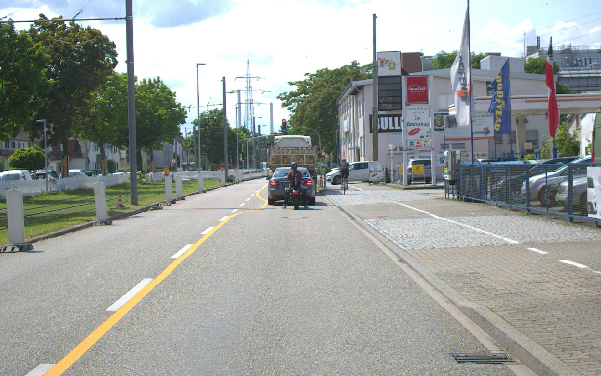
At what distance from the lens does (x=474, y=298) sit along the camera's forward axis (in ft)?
39.9

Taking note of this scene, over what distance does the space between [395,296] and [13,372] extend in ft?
18.5

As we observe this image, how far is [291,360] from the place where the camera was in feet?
27.8

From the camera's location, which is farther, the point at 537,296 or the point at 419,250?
the point at 419,250

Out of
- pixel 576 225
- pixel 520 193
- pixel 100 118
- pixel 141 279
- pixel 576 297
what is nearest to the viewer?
pixel 576 297

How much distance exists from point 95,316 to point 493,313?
3.94m

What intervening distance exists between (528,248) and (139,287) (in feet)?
23.7

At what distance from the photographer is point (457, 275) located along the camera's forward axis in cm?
1431

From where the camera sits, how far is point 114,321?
33.9 feet

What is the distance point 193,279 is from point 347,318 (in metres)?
3.80

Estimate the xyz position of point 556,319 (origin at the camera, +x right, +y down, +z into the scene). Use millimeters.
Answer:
(2391, 1250, 9957)

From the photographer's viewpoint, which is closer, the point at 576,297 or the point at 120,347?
the point at 120,347

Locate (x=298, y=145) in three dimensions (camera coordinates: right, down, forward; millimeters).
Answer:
(11, -2142, 60047)

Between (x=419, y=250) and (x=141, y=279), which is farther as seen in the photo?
(x=419, y=250)

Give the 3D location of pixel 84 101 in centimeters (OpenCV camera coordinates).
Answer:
(-1492, -573, 7480)

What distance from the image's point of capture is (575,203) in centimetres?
2351

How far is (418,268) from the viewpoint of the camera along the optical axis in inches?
626

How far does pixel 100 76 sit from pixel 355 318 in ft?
210

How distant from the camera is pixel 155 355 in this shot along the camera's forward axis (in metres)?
8.75

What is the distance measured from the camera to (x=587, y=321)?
9.62m

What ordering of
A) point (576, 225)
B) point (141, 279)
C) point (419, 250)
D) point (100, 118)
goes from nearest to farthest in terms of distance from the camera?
point (141, 279)
point (419, 250)
point (576, 225)
point (100, 118)

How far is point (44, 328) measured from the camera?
1012cm

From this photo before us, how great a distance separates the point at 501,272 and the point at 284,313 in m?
4.40
